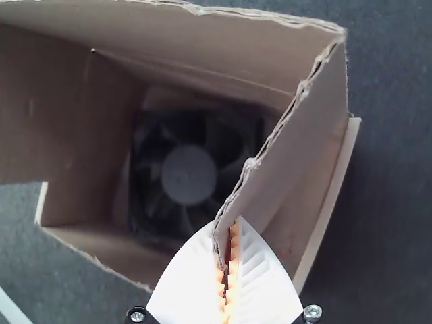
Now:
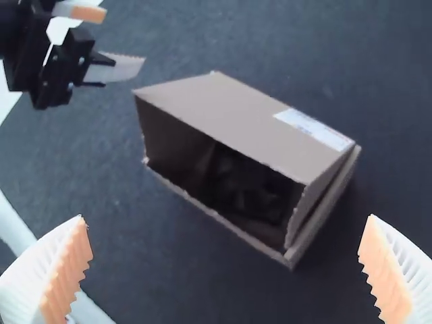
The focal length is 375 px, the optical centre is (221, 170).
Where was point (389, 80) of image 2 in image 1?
[405, 9]
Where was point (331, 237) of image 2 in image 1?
[323, 276]
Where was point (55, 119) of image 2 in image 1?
out of view
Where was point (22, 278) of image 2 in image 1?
on the gripper
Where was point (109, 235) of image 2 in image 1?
[45, 270]
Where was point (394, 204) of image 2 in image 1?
[421, 219]
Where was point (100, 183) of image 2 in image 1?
[25, 202]
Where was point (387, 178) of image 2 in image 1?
[411, 177]
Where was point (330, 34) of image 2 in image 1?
out of view
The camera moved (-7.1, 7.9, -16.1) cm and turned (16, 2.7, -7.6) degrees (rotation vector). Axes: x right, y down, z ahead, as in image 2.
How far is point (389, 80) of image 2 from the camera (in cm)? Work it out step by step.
Match in image 1: (405, 9)
Lens distortion: too large to triangulate
Depth by eye: about 43.8 cm
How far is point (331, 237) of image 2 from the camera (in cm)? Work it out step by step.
Match in image 1: (323, 276)
Lens distortion: too large to triangulate
Depth by eye: about 38.5 cm
